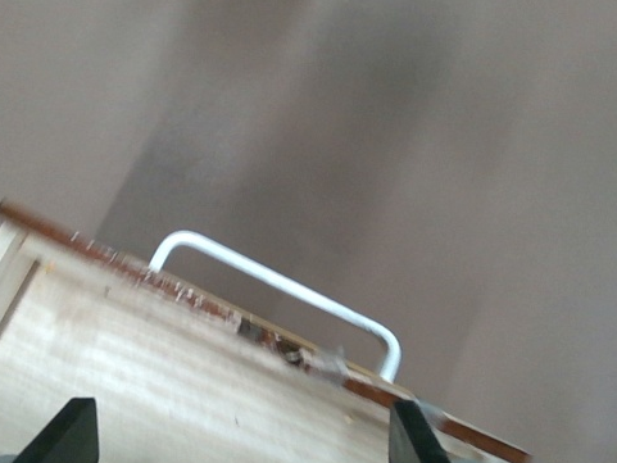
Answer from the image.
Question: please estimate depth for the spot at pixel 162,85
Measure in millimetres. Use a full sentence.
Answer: Relative to the camera, the spot at pixel 162,85 sits at a depth of 446 millimetres.

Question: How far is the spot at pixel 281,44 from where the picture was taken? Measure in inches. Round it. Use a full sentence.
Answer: The spot at pixel 281,44 is at a depth of 19 inches.

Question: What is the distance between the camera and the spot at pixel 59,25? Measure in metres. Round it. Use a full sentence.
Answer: The spot at pixel 59,25 appears at a camera distance of 0.43 metres.

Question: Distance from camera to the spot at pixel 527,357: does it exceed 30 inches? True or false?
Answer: False.

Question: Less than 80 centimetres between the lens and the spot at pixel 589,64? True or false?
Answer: True.

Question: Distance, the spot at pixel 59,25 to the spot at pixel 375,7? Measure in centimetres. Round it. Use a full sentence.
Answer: As the crow flies, the spot at pixel 59,25 to the spot at pixel 375,7 is 30 centimetres.

